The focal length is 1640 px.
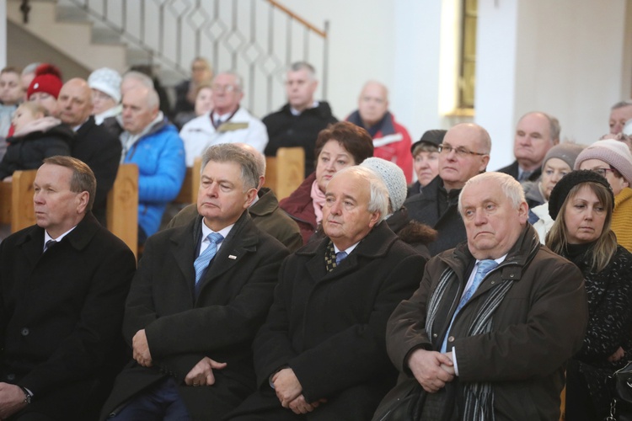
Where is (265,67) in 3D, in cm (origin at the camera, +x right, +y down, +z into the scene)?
(-56, -160, 1834)

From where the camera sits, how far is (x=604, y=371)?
6.02 meters

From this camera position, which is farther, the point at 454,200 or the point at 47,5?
the point at 47,5

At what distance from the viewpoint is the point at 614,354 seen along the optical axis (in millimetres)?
6132

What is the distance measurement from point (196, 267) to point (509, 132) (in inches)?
226

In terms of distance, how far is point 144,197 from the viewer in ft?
33.4

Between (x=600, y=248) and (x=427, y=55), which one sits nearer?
(x=600, y=248)

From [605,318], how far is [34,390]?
224 cm

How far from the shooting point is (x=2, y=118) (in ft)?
38.1

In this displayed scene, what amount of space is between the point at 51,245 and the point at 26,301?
0.83ft

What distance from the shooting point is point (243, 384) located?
629cm

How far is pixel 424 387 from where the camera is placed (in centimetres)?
546

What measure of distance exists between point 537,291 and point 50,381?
7.02 ft

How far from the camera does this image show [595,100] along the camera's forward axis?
12938 millimetres

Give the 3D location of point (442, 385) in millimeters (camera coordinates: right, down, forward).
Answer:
(419, 577, 5402)

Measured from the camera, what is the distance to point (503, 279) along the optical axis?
544 centimetres

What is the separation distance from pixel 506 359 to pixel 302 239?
230cm

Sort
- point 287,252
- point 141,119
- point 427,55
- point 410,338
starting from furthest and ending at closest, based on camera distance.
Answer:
point 427,55, point 141,119, point 287,252, point 410,338

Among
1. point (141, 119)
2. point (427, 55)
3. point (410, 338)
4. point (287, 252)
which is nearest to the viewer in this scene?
point (410, 338)

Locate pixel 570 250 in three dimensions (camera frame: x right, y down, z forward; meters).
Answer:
(1.00, 0.16, 6.45)

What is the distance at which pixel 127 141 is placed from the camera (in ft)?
35.5

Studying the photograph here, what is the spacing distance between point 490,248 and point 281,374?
2.99 ft
